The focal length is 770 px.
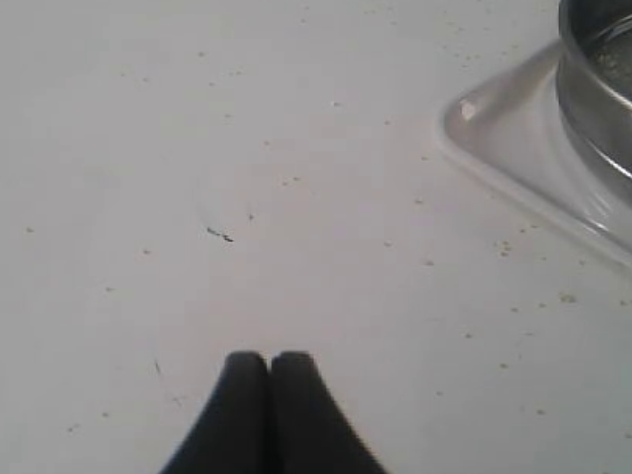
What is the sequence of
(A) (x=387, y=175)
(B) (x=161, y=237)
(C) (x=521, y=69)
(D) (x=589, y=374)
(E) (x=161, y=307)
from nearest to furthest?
(D) (x=589, y=374)
(E) (x=161, y=307)
(B) (x=161, y=237)
(A) (x=387, y=175)
(C) (x=521, y=69)

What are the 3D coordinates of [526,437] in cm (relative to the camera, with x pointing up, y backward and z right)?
(-6.5, -26.2, 6.8)

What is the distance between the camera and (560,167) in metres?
0.351

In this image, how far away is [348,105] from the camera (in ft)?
1.278

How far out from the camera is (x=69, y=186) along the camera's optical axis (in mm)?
349

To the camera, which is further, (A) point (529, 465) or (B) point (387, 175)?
(B) point (387, 175)

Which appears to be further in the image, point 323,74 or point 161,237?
point 323,74

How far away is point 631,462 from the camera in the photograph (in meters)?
0.256

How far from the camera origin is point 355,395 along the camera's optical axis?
27.2 cm

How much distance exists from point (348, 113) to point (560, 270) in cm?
13.2

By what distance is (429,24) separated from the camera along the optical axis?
1.452ft

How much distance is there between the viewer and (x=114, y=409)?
26.8cm

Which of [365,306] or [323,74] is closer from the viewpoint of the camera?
[365,306]

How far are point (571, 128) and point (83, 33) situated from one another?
0.279 m

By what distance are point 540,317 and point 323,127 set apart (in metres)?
0.141

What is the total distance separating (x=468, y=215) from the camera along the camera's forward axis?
13.14 inches

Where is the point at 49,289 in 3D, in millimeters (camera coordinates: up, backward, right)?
(-21, -306, -108)

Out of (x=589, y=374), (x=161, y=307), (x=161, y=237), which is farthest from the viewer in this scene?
(x=161, y=237)

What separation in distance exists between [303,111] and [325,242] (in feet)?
0.303

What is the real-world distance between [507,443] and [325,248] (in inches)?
4.11

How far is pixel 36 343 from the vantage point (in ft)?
0.944

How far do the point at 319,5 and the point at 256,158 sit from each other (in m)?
0.147

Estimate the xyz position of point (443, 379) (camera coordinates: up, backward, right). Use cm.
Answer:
(-5.0, -27.7, 4.4)
